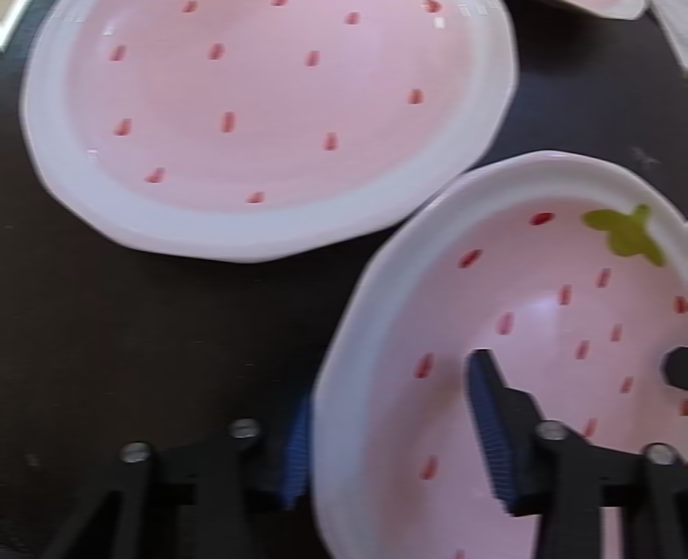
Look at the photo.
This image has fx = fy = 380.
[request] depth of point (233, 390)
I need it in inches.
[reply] 4.8 in
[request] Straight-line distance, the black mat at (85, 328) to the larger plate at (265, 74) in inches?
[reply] 4.7 in
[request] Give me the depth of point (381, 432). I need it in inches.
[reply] 4.2 in
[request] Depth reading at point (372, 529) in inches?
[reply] 3.7 in
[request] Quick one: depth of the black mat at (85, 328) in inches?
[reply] 4.6 in
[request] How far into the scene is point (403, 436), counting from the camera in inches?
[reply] 4.5 in
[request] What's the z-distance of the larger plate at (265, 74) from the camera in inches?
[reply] 5.1 in
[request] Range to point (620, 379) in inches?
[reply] 5.2 in
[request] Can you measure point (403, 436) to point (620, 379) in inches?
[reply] 4.1 in
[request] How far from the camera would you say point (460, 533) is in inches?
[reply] 4.4 in
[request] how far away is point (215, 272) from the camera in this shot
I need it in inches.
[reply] 4.9 in
